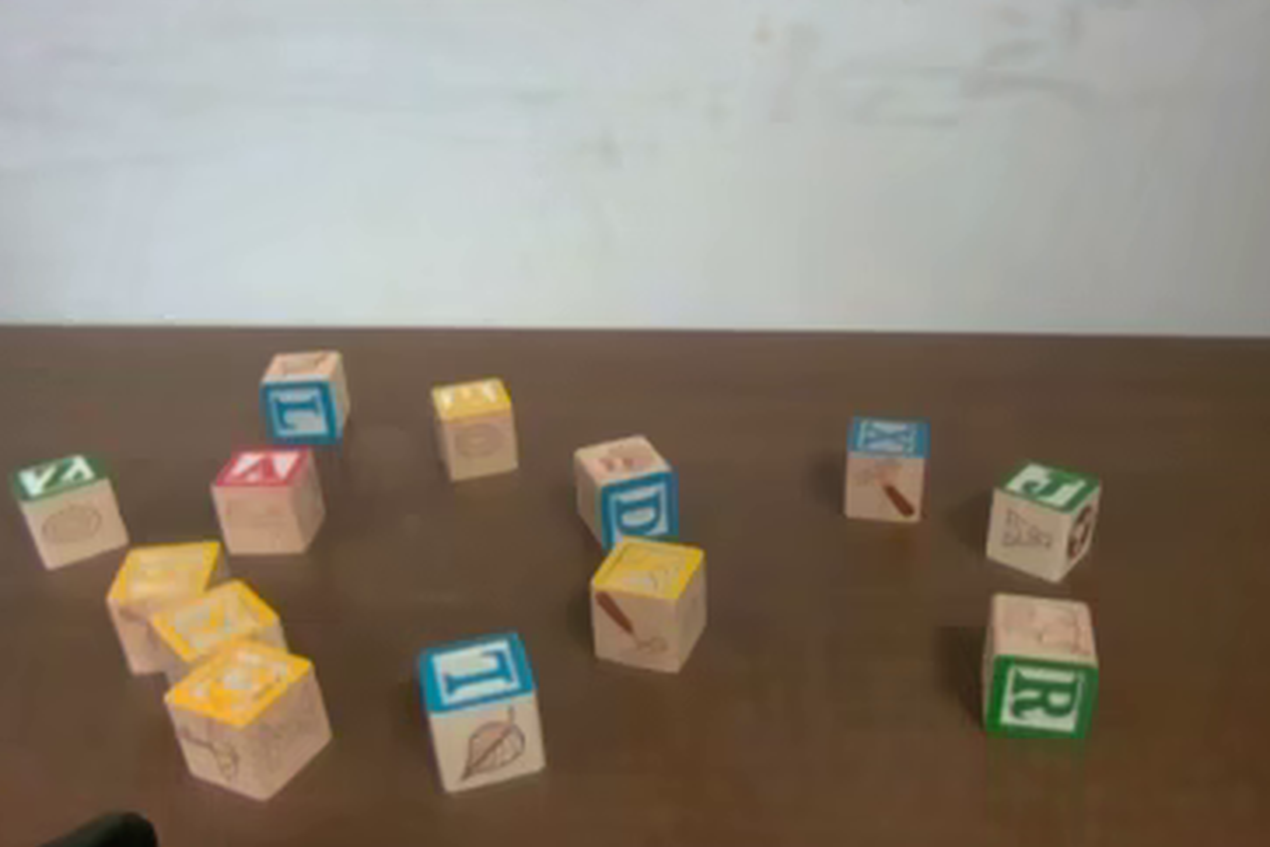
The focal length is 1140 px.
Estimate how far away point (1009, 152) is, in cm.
57.8
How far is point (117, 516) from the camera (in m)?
0.442
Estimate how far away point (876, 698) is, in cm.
36.4
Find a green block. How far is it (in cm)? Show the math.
Pixel: (1040, 698)
Opposite edges: (990, 693), (1094, 704)
Apparent size = √((1094 - 990)² + (704 - 693)²) = 105 px
Real size ≈ 3.1 cm
Distance from the camera = focal length × real size / apparent size = 1140 × 3.1 / 105 = 33.7 cm
